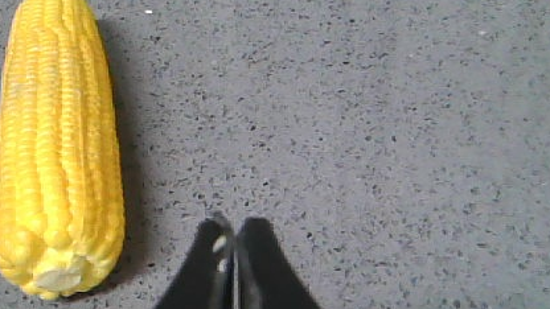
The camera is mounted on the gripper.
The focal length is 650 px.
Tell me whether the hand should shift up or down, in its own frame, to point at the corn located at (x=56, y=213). down
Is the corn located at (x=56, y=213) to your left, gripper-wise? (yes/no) Yes
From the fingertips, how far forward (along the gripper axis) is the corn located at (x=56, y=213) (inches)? 4
